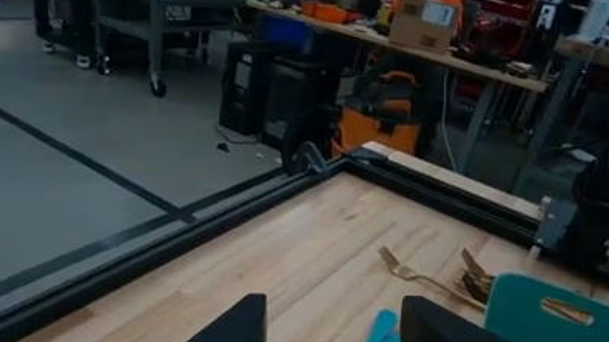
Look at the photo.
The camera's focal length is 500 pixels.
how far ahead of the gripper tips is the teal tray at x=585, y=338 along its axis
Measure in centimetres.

Projected onto the approach axis, the distance from the fingertips to the teal tray at x=585, y=338 comes to 30 cm.

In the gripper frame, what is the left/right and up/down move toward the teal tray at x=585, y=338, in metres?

The sideways and vertical offset from the gripper's axis to the teal tray at x=585, y=338 is 0.26 m right and 0.19 m down.

